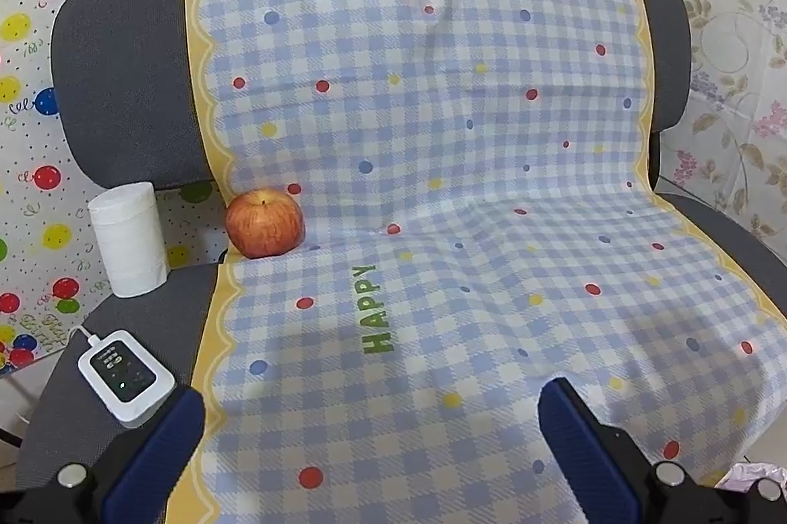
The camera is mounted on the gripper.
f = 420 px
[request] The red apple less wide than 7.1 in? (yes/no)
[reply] yes
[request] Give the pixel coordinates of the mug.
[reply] no mug in view
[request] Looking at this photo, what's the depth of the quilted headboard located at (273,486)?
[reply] no quilted headboard visible
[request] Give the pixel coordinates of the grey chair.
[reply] (123,76)
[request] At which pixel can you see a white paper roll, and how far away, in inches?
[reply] (129,239), 14.3 in
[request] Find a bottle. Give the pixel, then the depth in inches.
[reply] no bottle visible
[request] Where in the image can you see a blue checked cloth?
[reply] (426,197)
